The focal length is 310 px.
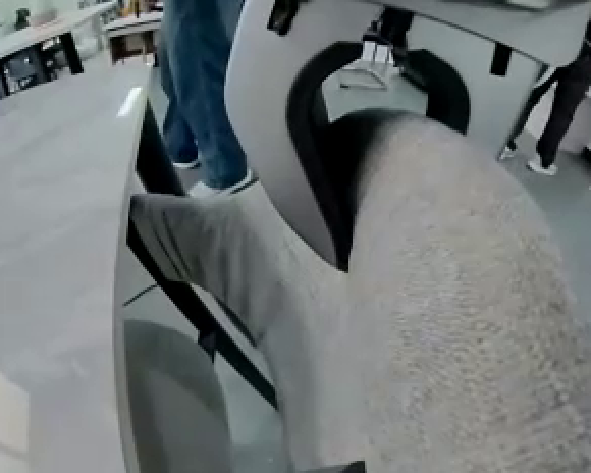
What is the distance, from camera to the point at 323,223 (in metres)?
0.141

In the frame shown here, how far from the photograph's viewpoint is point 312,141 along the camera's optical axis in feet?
0.417

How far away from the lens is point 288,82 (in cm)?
11.1

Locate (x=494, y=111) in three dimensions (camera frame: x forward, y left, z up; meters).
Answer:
(0.104, -0.072, 0.054)

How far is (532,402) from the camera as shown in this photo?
0.048 m

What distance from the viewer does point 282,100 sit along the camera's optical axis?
0.115 metres

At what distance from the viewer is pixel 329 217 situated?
13.9 centimetres

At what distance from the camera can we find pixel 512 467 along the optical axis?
0.043 meters

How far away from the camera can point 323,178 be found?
0.133 metres

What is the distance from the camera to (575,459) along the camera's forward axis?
37 millimetres
